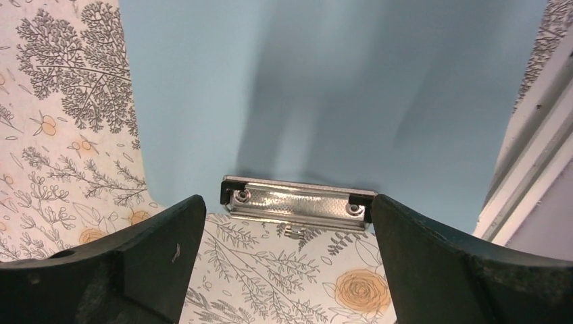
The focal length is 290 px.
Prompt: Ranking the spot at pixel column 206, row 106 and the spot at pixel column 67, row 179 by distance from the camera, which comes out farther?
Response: It's the spot at pixel column 67, row 179.

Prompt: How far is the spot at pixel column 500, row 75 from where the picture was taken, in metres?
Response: It's about 0.145 m away.

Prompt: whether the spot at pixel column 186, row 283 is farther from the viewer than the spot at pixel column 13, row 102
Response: No

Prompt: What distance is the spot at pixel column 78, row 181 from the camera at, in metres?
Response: Close to 0.221 m.

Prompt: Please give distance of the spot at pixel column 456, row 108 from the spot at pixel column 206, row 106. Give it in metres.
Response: Around 0.142 m.

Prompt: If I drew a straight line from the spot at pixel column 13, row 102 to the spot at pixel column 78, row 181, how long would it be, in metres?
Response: Best guess: 0.068 m.

